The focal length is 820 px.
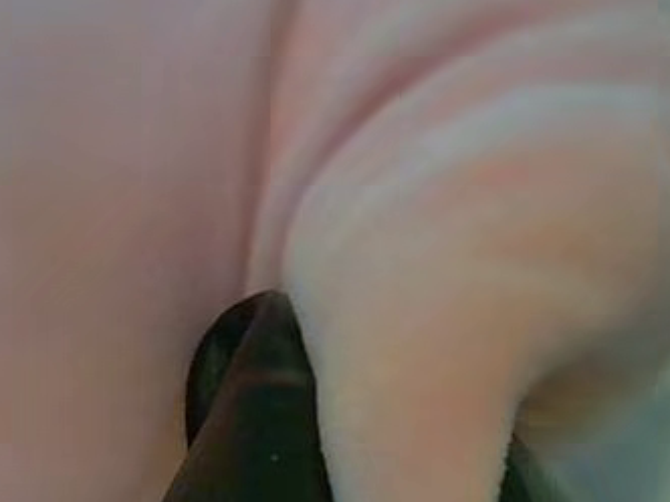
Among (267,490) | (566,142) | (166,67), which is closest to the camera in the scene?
(267,490)

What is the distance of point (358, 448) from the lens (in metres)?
0.06

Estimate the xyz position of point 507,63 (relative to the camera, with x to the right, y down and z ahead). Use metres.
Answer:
(0.020, -0.022, 0.097)

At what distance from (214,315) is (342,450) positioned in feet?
0.14

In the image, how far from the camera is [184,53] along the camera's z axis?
110 mm

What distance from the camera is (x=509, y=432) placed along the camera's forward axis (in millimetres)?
65

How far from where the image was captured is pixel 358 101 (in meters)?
0.10

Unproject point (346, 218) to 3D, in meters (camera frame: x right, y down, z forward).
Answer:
(0.001, -0.003, 0.079)

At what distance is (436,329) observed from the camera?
0.07m

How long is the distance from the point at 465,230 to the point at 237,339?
2.5 centimetres

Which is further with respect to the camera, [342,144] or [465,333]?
[342,144]

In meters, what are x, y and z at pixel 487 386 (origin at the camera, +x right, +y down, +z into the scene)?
(0.012, 0.011, 0.065)

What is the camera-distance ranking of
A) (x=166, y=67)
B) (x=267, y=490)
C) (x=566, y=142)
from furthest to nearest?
(x=166, y=67), (x=566, y=142), (x=267, y=490)

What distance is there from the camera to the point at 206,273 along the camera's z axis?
102 mm

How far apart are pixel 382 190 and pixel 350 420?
0.03 meters

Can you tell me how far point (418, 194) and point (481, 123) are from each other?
13 millimetres

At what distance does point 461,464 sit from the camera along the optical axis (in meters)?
0.06

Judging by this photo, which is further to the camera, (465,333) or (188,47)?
(188,47)

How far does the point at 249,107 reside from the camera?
10.8 cm

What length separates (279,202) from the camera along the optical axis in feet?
0.32

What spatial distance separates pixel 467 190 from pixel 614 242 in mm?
15

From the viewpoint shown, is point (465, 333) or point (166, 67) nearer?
point (465, 333)
